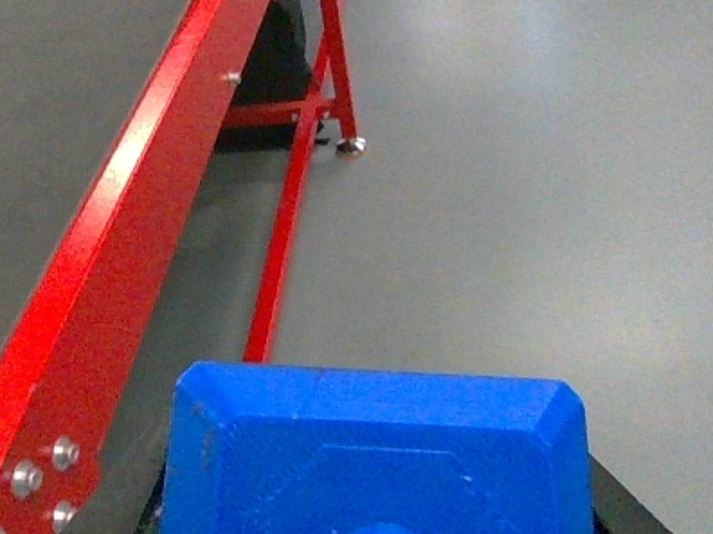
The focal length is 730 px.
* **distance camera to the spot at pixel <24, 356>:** 43.0cm.
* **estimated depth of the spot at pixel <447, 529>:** 6.9cm.
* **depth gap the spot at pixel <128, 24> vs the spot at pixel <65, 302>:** 32.2cm.
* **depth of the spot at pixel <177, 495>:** 7.1cm.
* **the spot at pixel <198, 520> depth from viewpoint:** 6.7cm.
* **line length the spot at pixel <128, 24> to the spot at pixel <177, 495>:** 80.3cm.
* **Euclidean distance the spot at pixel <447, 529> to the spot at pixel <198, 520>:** 2.3cm.
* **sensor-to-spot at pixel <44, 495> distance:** 40.0cm.
